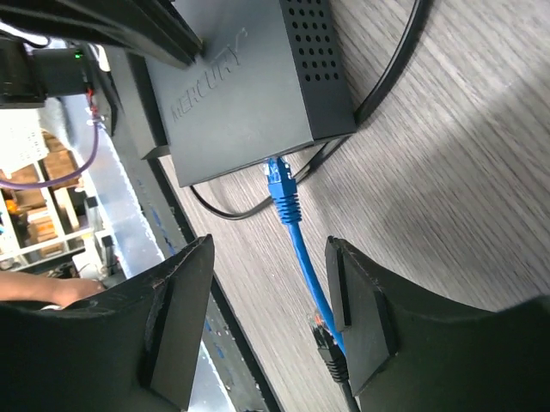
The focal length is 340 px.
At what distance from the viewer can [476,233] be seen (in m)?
0.117

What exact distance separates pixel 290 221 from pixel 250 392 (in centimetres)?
27.5

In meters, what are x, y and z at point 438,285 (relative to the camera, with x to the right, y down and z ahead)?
(0.066, 0.032, 0.136)

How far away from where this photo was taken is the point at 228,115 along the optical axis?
0.569 ft

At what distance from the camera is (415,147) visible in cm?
12.6

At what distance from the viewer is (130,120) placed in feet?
0.936

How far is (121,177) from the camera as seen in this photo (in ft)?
1.762

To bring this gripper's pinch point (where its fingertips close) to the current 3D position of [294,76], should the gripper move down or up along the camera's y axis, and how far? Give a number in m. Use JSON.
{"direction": "up", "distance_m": 0.066}

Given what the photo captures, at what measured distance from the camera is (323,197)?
0.176 meters

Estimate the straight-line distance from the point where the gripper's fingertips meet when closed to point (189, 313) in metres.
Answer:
0.050

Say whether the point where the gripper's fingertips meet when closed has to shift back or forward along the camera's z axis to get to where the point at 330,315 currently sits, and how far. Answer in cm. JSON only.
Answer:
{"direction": "forward", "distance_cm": 3.0}

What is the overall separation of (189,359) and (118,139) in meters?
0.443

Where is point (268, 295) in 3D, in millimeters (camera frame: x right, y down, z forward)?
(-6, 70, 261)

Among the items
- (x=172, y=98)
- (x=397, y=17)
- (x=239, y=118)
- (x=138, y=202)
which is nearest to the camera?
(x=397, y=17)

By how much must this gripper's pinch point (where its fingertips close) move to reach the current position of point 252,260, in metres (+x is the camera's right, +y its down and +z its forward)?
(-0.016, 0.025, 0.116)

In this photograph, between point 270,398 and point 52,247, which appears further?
point 52,247

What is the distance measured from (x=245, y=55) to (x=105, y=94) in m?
0.380

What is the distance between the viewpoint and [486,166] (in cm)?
10.8

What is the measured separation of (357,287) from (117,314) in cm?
6.6

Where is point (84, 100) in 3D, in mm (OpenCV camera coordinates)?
(-350, -192, 609)

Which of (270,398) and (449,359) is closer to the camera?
(449,359)

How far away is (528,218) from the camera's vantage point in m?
0.103

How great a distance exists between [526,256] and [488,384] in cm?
8.1

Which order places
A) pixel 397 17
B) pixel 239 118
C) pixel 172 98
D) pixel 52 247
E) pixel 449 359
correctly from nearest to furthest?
1. pixel 449 359
2. pixel 397 17
3. pixel 239 118
4. pixel 172 98
5. pixel 52 247

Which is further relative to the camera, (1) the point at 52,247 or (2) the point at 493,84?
(1) the point at 52,247

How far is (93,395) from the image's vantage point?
0.199ft

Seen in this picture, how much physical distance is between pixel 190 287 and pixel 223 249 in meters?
0.195
